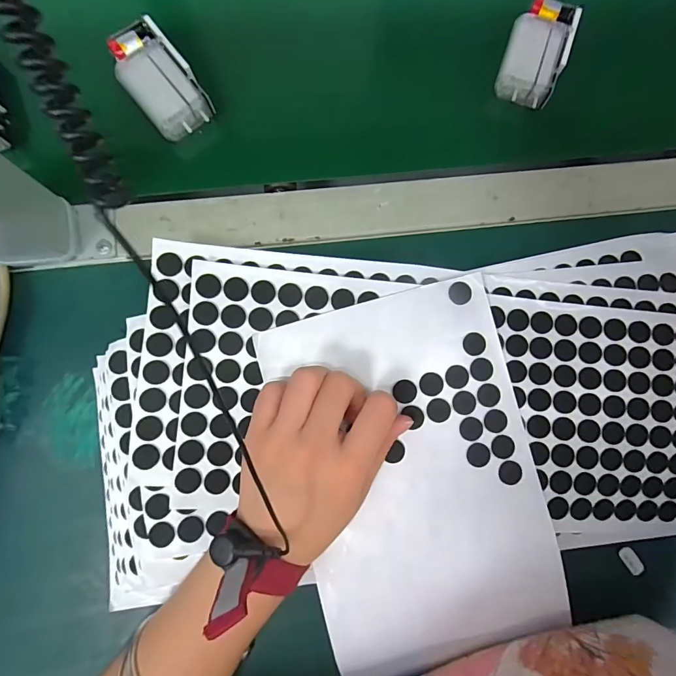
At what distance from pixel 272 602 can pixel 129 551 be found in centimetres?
9.9

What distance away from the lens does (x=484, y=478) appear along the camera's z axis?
0.796 ft

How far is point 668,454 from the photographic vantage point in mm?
251

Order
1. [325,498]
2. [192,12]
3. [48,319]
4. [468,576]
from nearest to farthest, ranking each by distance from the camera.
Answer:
[325,498], [468,576], [48,319], [192,12]

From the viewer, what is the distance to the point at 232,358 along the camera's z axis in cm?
25.2

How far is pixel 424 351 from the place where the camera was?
248 millimetres

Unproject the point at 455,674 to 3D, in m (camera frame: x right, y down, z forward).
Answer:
(0.069, 0.196, 0.226)

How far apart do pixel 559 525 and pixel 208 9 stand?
2.771 ft

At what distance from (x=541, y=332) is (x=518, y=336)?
0.65 inches

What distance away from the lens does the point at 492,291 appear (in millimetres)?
263

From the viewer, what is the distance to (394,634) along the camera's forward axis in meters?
0.24

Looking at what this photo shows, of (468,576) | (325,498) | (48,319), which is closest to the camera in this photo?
(325,498)

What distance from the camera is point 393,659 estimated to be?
0.24m

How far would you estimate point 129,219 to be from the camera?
288mm

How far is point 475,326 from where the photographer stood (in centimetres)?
25.1

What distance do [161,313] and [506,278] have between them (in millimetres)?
226

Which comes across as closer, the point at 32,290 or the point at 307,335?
the point at 307,335

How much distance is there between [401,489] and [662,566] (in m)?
0.20

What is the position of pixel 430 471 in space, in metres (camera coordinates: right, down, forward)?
(0.059, 0.084, 0.245)

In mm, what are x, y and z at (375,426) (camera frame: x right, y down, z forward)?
(20, 47, 208)

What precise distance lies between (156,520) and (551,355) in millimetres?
271

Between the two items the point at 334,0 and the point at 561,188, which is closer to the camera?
the point at 561,188

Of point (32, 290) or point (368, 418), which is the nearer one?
point (368, 418)
